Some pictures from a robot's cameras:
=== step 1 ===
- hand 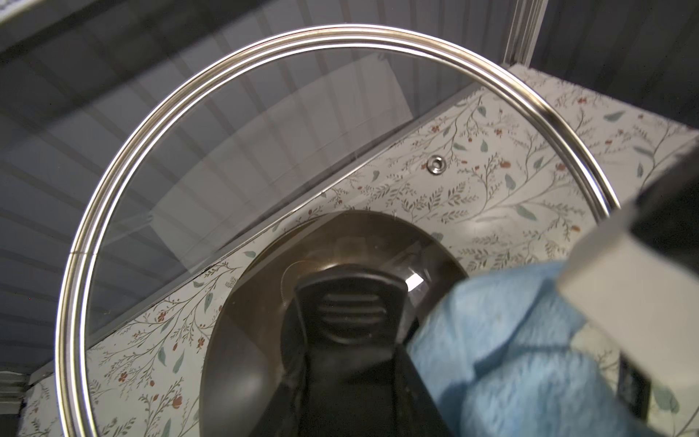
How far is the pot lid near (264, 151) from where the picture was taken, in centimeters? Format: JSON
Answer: {"value_cm": 41.8}
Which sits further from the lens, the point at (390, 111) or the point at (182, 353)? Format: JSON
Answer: {"value": "point at (390, 111)"}
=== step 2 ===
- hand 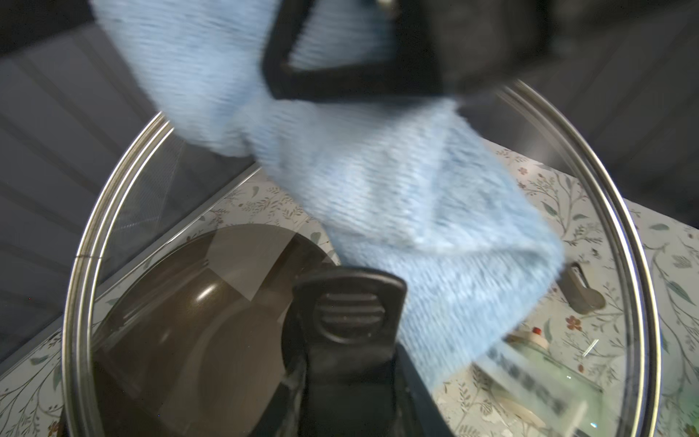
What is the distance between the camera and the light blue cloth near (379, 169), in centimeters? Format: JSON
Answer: {"value_cm": 8.0}
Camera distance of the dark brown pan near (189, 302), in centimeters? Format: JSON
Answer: {"value_cm": 34.4}
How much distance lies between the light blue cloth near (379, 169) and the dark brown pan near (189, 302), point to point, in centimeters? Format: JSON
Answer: {"value_cm": 37.5}
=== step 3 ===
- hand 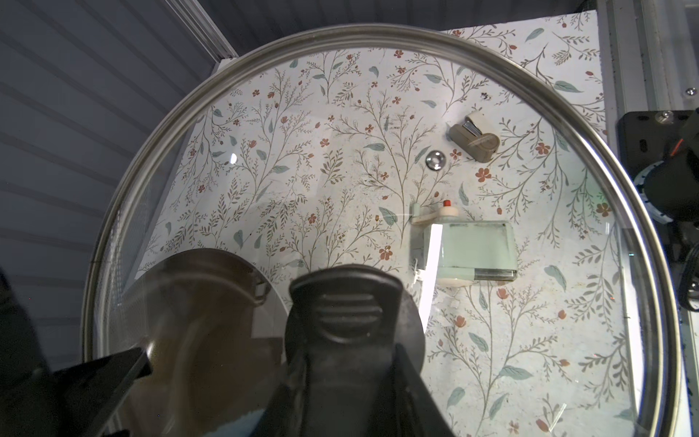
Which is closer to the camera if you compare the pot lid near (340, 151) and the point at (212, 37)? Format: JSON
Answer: {"value": "pot lid near (340, 151)"}
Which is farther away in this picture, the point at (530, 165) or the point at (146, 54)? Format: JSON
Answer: {"value": "point at (146, 54)"}
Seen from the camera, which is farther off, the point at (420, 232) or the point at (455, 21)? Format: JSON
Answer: {"value": "point at (455, 21)"}
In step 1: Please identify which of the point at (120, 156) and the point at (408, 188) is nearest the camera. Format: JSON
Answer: {"value": "point at (120, 156)"}
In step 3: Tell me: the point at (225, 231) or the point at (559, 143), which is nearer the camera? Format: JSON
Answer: {"value": "point at (559, 143)"}
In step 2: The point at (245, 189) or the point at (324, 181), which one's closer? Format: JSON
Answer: {"value": "point at (324, 181)"}
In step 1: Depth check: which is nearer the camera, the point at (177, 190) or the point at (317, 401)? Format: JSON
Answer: {"value": "point at (317, 401)"}
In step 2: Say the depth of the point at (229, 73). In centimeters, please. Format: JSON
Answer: {"value_cm": 9.6}
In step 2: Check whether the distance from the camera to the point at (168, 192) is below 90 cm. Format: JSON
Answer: {"value": true}
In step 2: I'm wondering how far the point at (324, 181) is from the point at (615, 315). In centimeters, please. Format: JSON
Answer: {"value_cm": 45.9}
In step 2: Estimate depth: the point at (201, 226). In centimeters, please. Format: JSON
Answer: {"value_cm": 45.2}
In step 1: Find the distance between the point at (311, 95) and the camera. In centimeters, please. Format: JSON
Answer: {"value_cm": 39.2}
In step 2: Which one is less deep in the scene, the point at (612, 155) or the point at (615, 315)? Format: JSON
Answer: {"value": "point at (615, 315)"}
